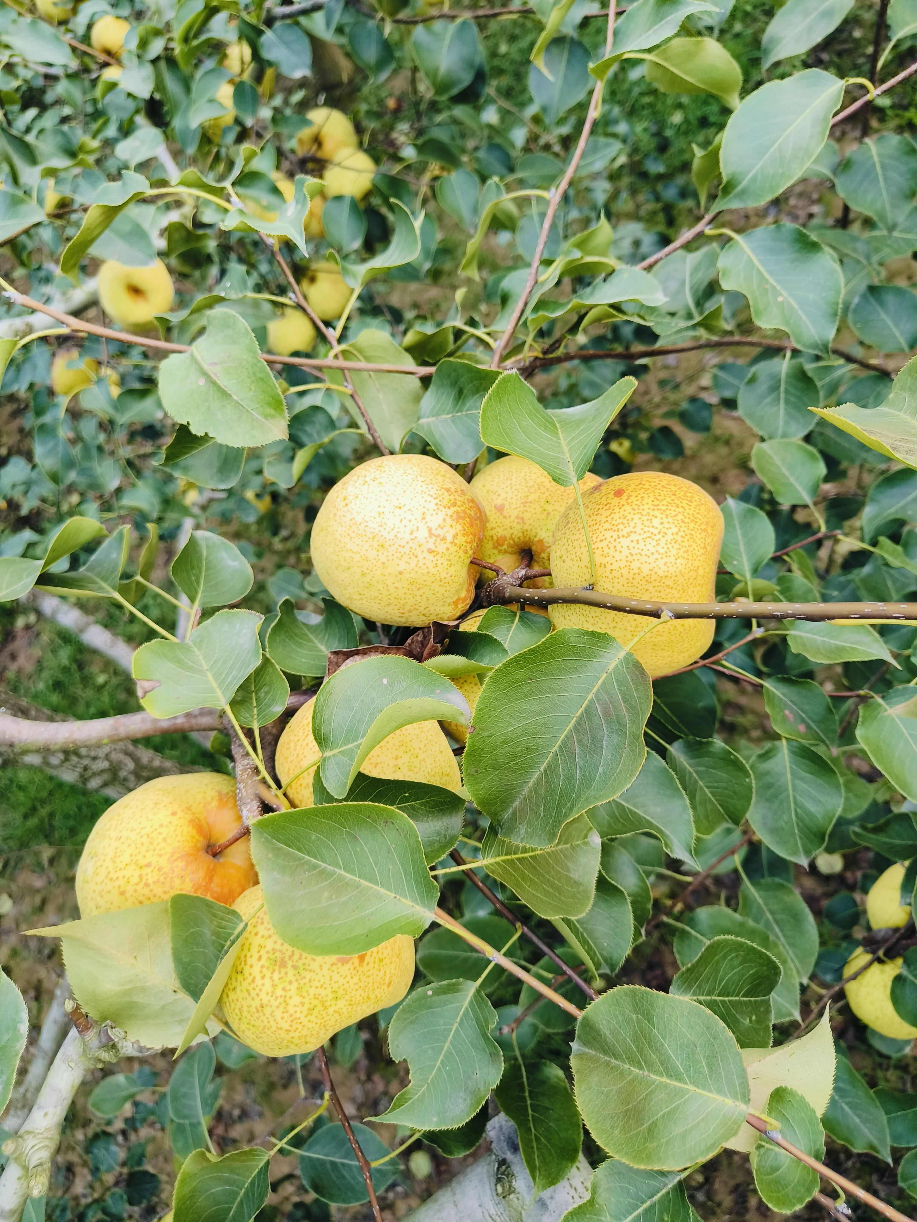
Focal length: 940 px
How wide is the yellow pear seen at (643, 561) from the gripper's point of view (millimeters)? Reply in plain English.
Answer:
The yellow pear seen at (643, 561): about 69 mm.
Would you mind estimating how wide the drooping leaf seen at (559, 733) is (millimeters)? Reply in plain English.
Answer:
Around 59 mm across.
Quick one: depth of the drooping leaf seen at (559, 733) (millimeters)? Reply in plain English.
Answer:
320 mm, roughly.
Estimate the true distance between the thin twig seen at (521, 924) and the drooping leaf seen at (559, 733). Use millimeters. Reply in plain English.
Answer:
I get 144 mm.
